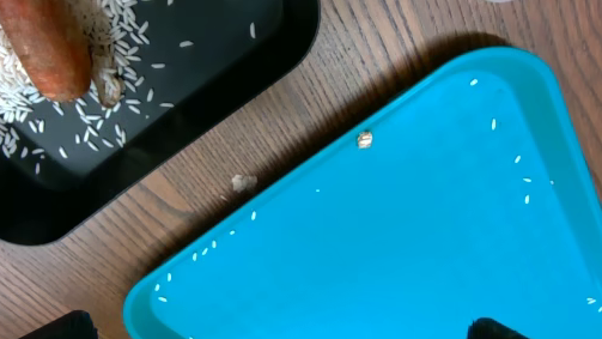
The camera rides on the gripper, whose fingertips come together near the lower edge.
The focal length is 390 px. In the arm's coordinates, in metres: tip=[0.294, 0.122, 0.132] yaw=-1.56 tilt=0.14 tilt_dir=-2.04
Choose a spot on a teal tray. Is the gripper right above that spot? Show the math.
Teal tray: at (327, 294)
Going straight down, the gripper lands at: (251, 130)
Offset right in the picture ≈ 0.052 m
Offset up in the picture ≈ -0.125 m
Picture right, in the arm's axes = (cos(yaw), sin(yaw)) = (cos(-1.56), sin(-1.56)) = (0.011, -1.000)
Picture up, in the arm's axes = (-sin(yaw), cos(yaw)) = (1.000, 0.011)
Move = offset right × picture right + offset up × picture up = 0.052 × (0.011, -1.000) + (-0.125) × (1.000, 0.011) = (-0.124, -0.053) m
New position = tip + move = (0.294, 0.122) + (-0.124, -0.053) = (0.170, 0.069) m
Length of the move = √((-0.124)² + (-0.053)²) = 0.135 m
Lined up (within 0.02 m)? 0.135 ≥ 0.02, so no
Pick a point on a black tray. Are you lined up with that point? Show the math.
Black tray: at (26, 206)
Going straight down, the gripper lands at: (251, 130)
Offset right in the picture ≈ -0.120 m
Offset up in the picture ≈ -0.032 m
Picture right, in the arm's axes = (cos(yaw), sin(yaw)) = (cos(-1.56), sin(-1.56)) = (0.011, -1.000)
Picture up, in the arm's axes = (-sin(yaw), cos(yaw)) = (1.000, 0.011)
Move = offset right × picture right + offset up × picture up = -0.120 × (0.011, -1.000) + (-0.032) × (1.000, 0.011) = (-0.033, 0.120) m
New position = tip + move = (0.294, 0.122) + (-0.033, 0.120) = (0.261, 0.242) m
Length of the move = √((-0.033)² + 0.120²) = 0.124 m
Lined up (within 0.02 m)? 0.124 ≥ 0.02, so no
